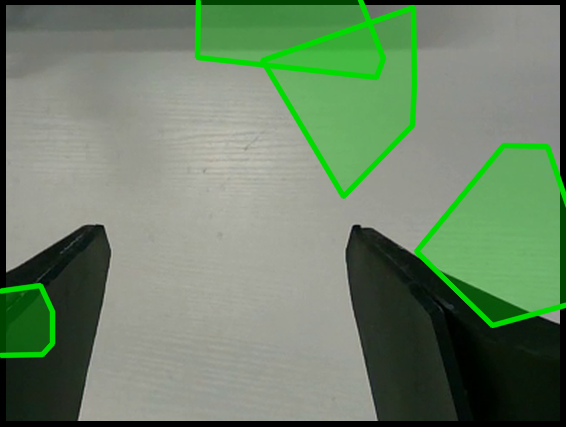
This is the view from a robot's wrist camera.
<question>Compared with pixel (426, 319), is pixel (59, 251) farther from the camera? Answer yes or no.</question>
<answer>Yes</answer>
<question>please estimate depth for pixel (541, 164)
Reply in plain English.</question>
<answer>I'd say 15.1 inches.</answer>
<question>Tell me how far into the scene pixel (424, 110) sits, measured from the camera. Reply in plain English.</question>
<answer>Depth: 15.7 inches.</answer>
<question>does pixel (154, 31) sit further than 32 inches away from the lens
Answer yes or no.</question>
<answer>No</answer>
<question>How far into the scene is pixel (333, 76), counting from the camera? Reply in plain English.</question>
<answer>Its depth is about 16.3 inches.</answer>
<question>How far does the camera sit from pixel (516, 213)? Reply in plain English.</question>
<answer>15.0 inches, roughly.</answer>
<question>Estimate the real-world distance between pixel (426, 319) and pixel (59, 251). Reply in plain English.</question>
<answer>approx 3.1 inches</answer>
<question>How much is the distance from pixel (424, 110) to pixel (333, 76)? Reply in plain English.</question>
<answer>I get 2.7 inches.</answer>
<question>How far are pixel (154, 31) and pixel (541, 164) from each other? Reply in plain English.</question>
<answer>roughly 11.9 inches</answer>
